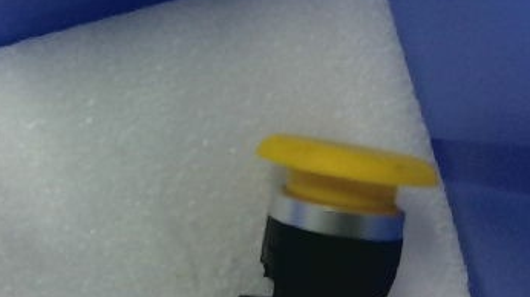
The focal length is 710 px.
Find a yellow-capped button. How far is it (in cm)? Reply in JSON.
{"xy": [351, 178], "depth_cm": 13.6}
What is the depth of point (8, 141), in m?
0.160
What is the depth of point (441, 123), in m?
0.169
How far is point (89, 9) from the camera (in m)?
0.164
